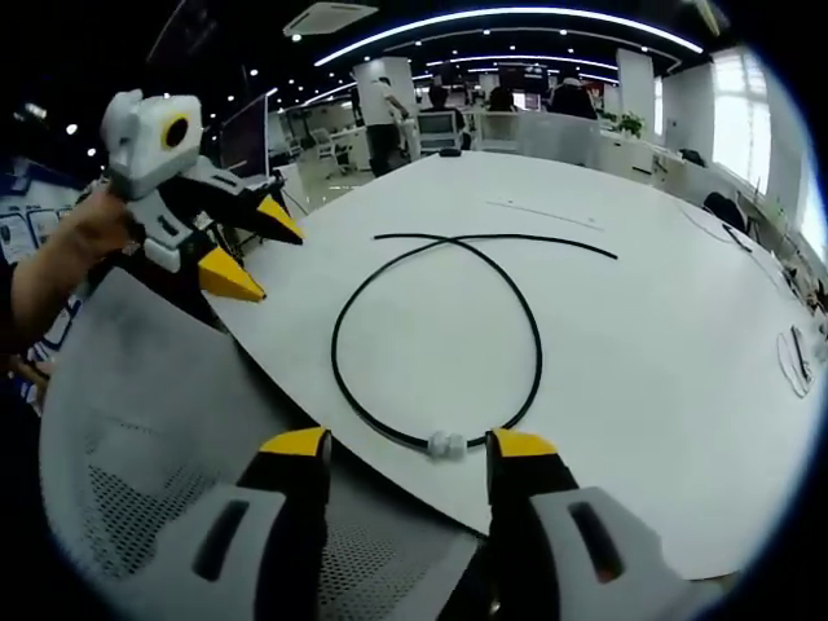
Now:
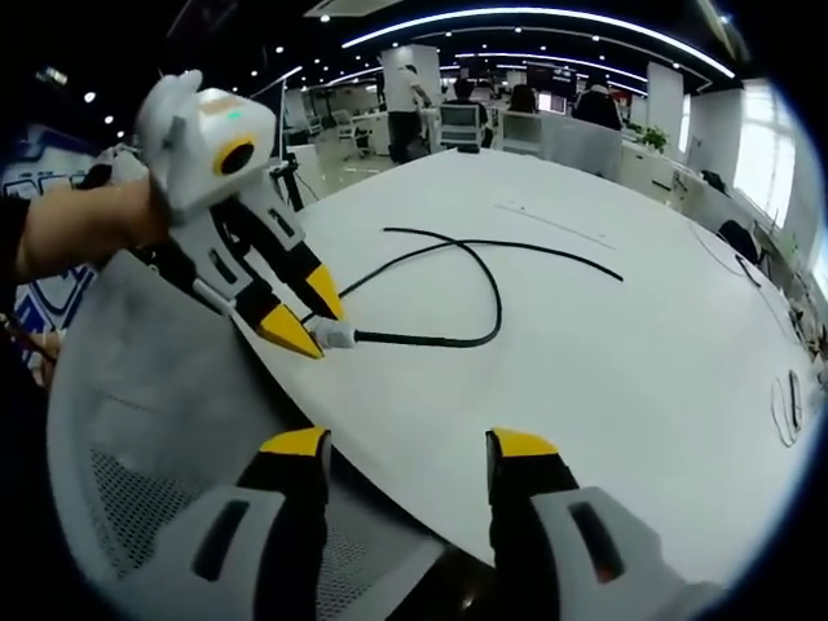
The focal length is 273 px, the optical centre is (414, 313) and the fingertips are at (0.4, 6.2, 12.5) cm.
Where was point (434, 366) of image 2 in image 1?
[436, 358]
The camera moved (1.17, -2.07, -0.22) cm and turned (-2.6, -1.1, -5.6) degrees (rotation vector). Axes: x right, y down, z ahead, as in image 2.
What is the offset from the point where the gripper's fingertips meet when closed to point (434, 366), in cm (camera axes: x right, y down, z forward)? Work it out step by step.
Same point in image 1: (436, 358)
Lens distortion: small
With the camera's turn undone = (436, 358) rotated by (2.6, 1.1, 5.6) degrees = (437, 348)
Disparity in y = 348 − 366 = -18 px
Pixels from centre = 348 − 313 = 35 px
Depth = (focal length × move down − pixels from centre × move ahead) / disparity = (273 × (-2.07) − 35 × (-0.22)) / (-18) = (-565.11 − (-7.7)) / (-18) = -557.41 / (-18) = 31.0 cm
Right of the camera = (x − centre x) × depth / focal length = (434 − 414) × 31.0 / 273 = 2.3 cm
Down from the camera = (y − centre y) × depth / focal length = (366 − 313) × 31.0 / 273 = 6.0 cm
From the fingertips = (right, down, depth) − fingertips = (2.3, 6.0, 31.0) − (0.4, 6.2, 12.5) = (1.9, -0.2, 18.5) cm
Between the fingers? no
